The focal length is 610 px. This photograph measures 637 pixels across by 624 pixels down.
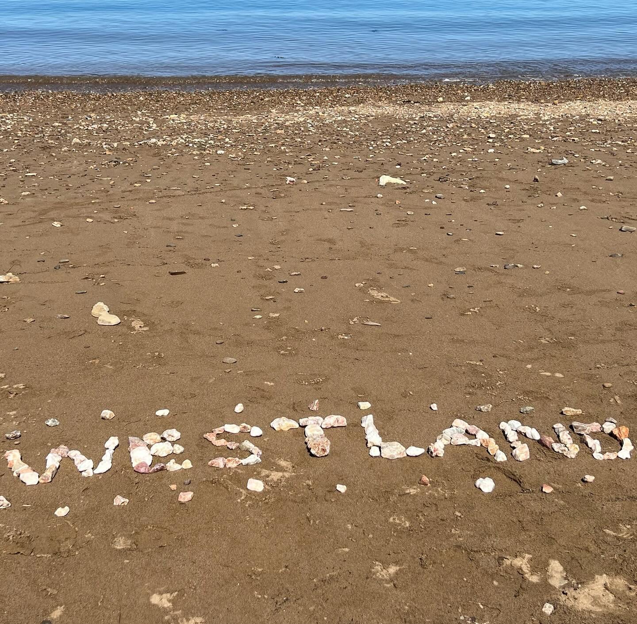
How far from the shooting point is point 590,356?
15.8 feet

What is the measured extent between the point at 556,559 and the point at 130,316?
393 cm

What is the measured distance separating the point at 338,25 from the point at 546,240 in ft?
108

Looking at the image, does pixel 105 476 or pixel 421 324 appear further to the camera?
pixel 421 324

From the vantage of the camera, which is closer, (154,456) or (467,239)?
(154,456)

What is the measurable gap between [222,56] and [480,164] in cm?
1787

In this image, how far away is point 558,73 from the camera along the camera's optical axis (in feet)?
70.9

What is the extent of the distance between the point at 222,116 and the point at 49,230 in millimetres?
7612

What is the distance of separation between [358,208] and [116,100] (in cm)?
1092

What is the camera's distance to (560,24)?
35.7 meters

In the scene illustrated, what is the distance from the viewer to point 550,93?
685 inches

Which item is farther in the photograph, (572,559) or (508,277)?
(508,277)

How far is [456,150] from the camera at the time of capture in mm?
10875

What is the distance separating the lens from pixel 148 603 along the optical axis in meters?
2.86

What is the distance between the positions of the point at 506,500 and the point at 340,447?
104 centimetres

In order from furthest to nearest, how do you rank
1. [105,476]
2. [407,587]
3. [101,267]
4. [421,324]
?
[101,267] → [421,324] → [105,476] → [407,587]

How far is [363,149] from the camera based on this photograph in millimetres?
11078

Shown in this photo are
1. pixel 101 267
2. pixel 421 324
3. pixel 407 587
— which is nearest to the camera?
pixel 407 587

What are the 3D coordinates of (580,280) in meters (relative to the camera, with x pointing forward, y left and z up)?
(6.13, -2.64, 0.32)

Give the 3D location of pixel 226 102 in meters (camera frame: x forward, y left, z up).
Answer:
(16.05, 2.44, 5.55)

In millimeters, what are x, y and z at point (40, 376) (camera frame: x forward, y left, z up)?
(4520, 2069, -482)

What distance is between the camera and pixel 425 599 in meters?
2.89

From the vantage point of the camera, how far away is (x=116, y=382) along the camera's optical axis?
4.47m
